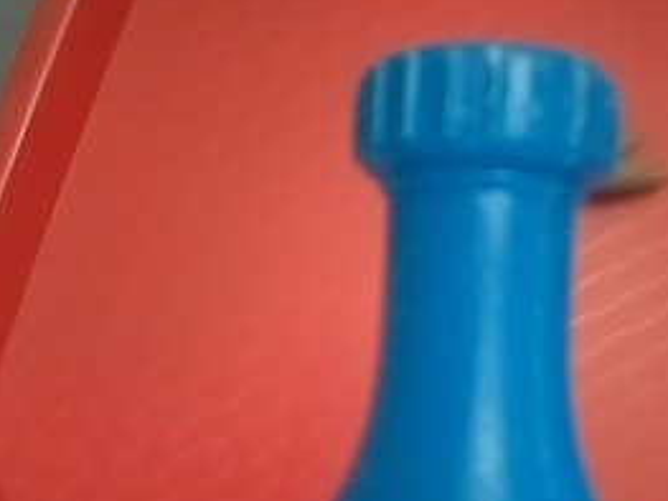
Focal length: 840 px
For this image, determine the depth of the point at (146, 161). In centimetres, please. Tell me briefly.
The depth of the point at (146, 161) is 24.9 cm.

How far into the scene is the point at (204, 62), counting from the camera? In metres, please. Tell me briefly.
Along the camera's viewing axis, the point at (204, 62) is 0.256 m out.

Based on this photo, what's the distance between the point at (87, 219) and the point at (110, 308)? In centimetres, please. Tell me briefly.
The point at (87, 219) and the point at (110, 308) sit about 2.6 cm from each other.

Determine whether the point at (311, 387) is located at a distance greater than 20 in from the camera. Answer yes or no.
No

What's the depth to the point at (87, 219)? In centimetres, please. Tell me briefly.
Seen from the camera, the point at (87, 219) lies at a depth of 24.5 cm.

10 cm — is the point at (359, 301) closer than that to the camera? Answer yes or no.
No

